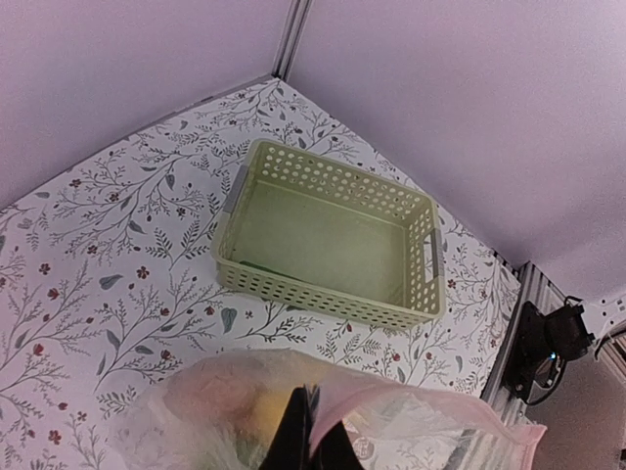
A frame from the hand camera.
Input: Does the camera see the spot at pixel (134, 197) from a shorter distance than the spot at pixel (594, 325)? (yes/no)
Output: yes
Input: the spot at pixel (204, 190) or the spot at pixel (256, 92) nearer to camera
Output: the spot at pixel (204, 190)
Input: For the spot at pixel (456, 201) and the basket seen at (327, 240), whose distance to the camera is larger?
Output: the spot at pixel (456, 201)
Input: What's the depth to the spot at pixel (565, 47)?
Output: about 37.7 cm
